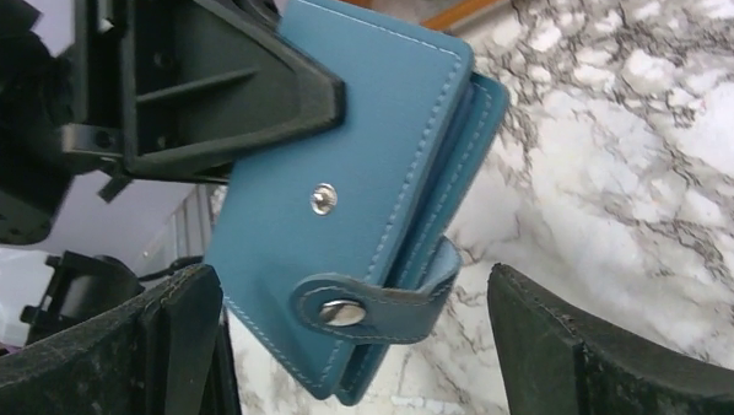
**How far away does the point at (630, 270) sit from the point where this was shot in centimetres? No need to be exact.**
25 cm

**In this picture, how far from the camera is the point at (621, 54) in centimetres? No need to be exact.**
32 cm

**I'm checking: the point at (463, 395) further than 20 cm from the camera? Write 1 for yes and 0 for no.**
1

